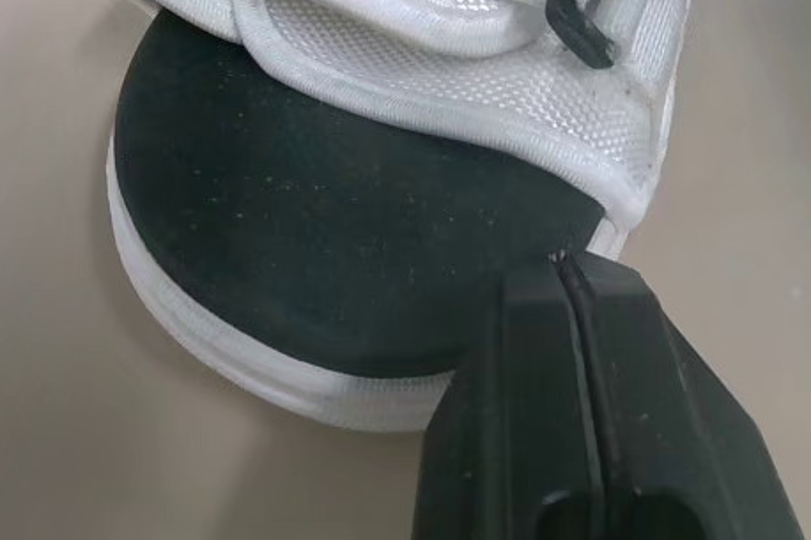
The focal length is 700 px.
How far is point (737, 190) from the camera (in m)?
0.139
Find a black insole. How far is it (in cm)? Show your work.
Position in the image: (347, 239)
Edges: (278, 349), (374, 122)
Apparent size = √((374 - 278)² + (349 - 122)²) = 246 px
Physical size ≈ 3.8 cm
Distance from the camera = focal length × physical size / apparent size = 700 × 3.8 / 246 = 10.8 cm
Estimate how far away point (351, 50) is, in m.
0.109
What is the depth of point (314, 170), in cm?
10.5
